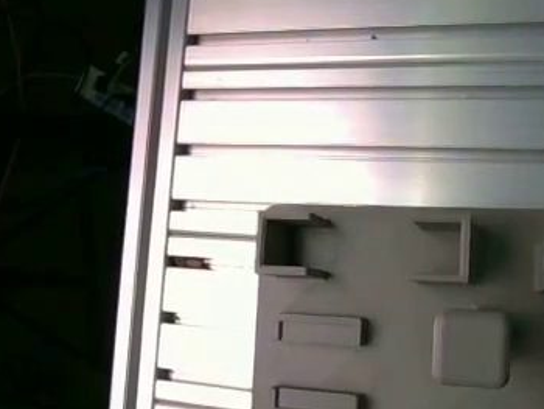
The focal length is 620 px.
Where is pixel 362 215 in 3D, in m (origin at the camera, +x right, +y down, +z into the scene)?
(0.050, 0.006, 0.336)

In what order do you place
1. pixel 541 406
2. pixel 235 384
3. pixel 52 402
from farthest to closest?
pixel 52 402, pixel 235 384, pixel 541 406

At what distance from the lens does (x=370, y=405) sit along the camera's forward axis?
317 mm

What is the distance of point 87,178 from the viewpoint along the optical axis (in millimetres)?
1481

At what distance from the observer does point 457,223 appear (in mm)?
296

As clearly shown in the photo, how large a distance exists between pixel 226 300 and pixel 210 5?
0.582 ft

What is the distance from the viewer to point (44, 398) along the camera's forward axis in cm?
143.7

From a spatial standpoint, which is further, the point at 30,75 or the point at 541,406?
the point at 30,75

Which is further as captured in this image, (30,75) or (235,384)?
(30,75)

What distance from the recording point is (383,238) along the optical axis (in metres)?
0.330

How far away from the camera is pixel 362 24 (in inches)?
13.97

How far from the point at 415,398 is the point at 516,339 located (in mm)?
61

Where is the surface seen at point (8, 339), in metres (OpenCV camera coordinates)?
(-0.612, 0.319, 1.498)

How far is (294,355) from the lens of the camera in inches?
13.13

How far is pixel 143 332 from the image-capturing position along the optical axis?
0.370 meters

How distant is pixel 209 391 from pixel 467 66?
0.231 meters

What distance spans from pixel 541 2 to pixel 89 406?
1.326 meters

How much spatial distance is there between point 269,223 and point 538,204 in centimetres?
13.9

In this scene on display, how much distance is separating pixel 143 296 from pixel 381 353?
0.146m

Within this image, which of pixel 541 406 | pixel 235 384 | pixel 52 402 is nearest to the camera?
pixel 541 406

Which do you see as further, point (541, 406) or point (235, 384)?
point (235, 384)

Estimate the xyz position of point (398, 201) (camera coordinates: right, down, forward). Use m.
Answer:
(0.069, -0.002, 0.330)

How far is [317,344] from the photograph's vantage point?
329 millimetres
